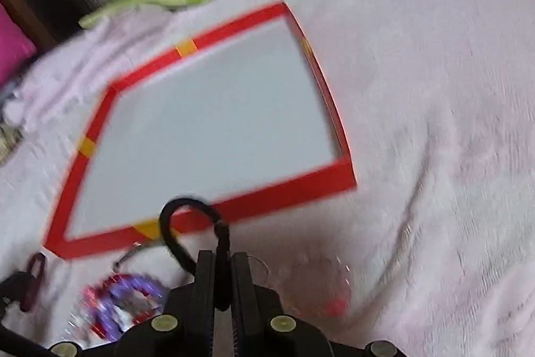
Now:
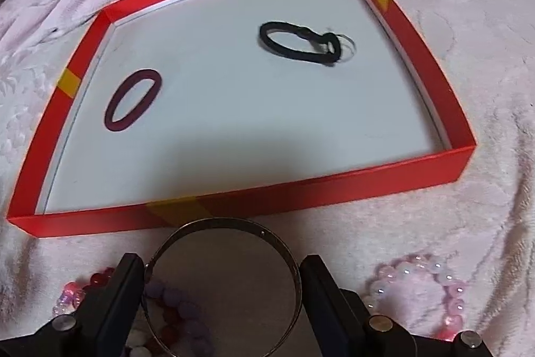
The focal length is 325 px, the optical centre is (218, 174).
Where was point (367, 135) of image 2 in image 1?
[286, 163]
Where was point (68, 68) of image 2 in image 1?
[87, 136]
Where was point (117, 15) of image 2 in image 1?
[121, 88]
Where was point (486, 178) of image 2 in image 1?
[383, 181]
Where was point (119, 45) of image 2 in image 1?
[123, 112]
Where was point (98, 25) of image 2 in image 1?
[108, 97]
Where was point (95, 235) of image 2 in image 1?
[103, 252]
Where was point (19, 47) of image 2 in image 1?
[46, 115]
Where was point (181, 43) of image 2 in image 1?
[168, 109]
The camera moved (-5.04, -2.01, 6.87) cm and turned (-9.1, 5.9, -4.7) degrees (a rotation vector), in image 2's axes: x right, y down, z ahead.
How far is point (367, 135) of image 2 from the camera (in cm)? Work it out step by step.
Same point in image 1: (286, 163)
Lens distortion: too large to triangulate
Estimated depth: about 15.5 cm
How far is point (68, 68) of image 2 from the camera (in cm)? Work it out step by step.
Same point in image 1: (87, 136)
Lens distortion: too large to triangulate
Estimated depth: about 26.4 cm
